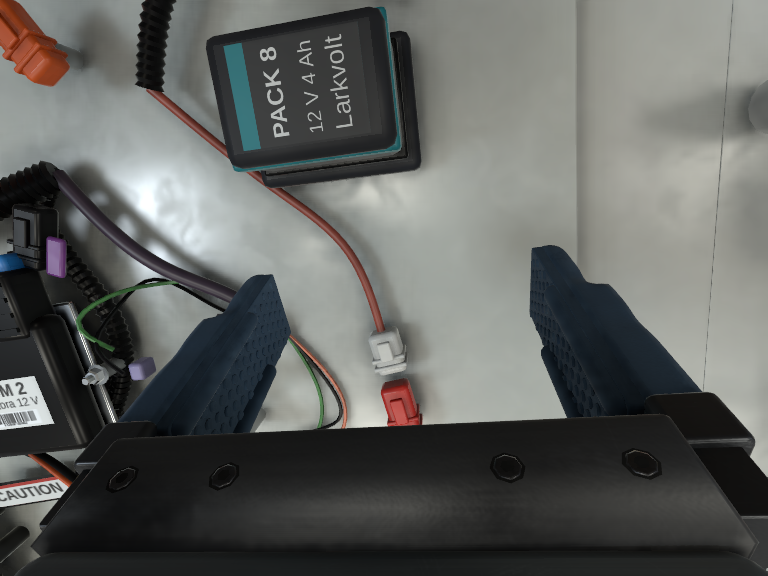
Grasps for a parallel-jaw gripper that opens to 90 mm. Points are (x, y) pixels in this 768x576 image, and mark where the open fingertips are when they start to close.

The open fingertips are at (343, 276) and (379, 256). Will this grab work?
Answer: Yes

